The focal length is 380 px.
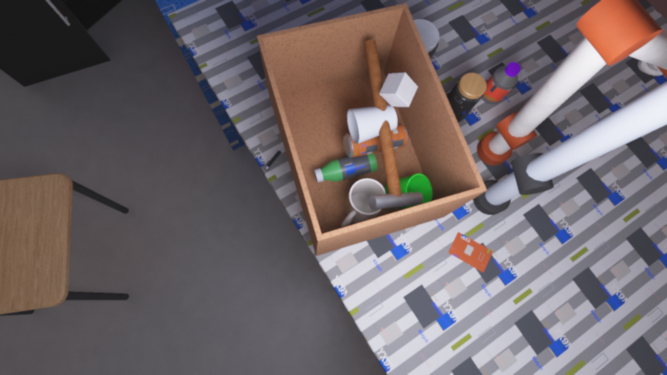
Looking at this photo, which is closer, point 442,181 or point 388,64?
point 442,181

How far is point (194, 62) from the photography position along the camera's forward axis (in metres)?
1.175

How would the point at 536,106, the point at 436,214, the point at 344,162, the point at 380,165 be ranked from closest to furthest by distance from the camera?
the point at 536,106
the point at 436,214
the point at 344,162
the point at 380,165

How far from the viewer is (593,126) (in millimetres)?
537

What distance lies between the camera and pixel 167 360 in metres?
1.566

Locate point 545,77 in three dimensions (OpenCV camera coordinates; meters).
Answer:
(0.545, -0.285, 0.981)

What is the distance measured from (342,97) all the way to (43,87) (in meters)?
1.758

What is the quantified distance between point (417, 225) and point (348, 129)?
27.5 centimetres

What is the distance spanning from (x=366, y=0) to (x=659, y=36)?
70.4cm

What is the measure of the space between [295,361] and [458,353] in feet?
3.250

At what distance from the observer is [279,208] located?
5.815 ft

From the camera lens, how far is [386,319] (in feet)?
2.591

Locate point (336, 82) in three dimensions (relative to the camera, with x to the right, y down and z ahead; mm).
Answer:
(8, -259, 937)

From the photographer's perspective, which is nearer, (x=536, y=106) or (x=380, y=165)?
(x=536, y=106)

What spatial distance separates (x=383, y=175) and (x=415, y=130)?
0.404 ft

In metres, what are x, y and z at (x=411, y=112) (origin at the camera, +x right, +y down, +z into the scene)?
(0.174, -0.168, 0.854)

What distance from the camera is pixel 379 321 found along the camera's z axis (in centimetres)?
78.8

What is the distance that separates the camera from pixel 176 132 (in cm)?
185.0

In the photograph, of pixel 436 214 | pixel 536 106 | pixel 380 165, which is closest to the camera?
pixel 536 106

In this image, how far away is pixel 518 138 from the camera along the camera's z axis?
0.775m

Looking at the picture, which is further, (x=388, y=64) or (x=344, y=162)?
(x=388, y=64)

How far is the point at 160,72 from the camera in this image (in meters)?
1.938

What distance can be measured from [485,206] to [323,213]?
0.357m
